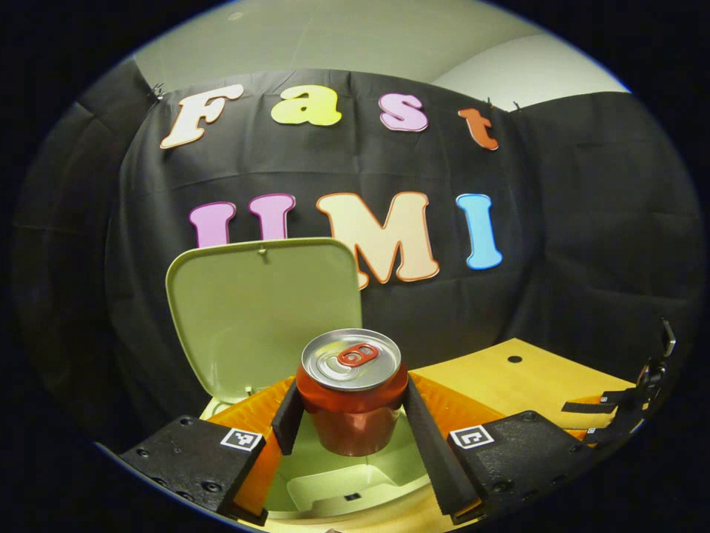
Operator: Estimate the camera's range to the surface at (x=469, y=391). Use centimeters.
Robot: around 51.6cm
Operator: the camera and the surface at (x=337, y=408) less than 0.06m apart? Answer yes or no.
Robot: no
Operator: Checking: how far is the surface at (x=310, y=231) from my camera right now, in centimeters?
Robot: around 58.7cm
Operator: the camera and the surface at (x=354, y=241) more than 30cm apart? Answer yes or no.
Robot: yes
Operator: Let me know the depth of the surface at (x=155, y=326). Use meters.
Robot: around 0.500m
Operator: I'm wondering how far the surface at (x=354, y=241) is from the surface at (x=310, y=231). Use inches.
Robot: around 4.7in
